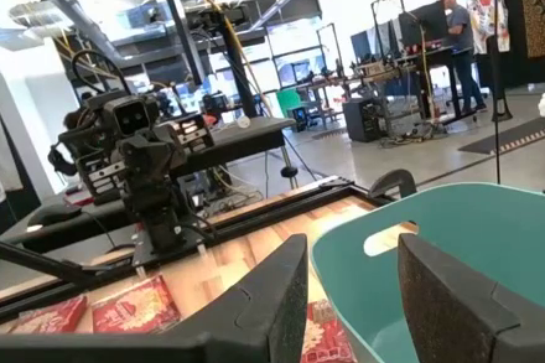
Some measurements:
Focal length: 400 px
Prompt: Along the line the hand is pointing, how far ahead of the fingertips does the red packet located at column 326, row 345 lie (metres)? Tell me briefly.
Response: 0.206m or so.

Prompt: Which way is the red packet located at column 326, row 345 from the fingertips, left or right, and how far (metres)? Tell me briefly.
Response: Estimate: 0.005m left.

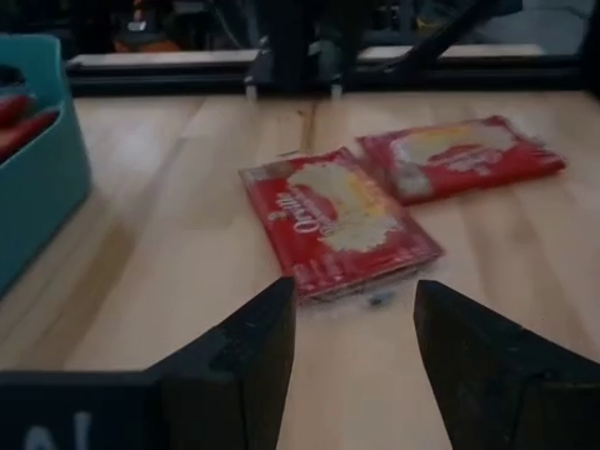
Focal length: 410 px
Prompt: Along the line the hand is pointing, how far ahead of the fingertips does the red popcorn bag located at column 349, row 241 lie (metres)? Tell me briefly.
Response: 0.162m or so.

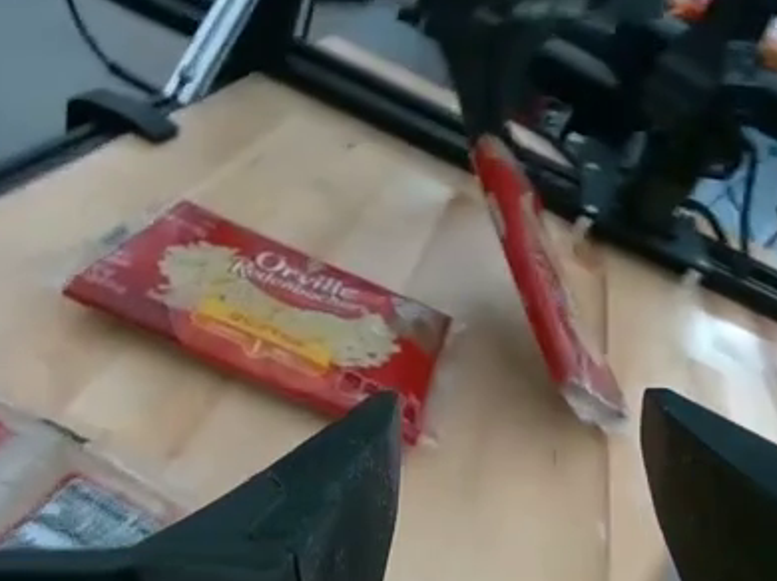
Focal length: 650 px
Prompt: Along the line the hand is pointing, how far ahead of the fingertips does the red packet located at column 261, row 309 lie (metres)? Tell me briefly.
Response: 0.182m or so.

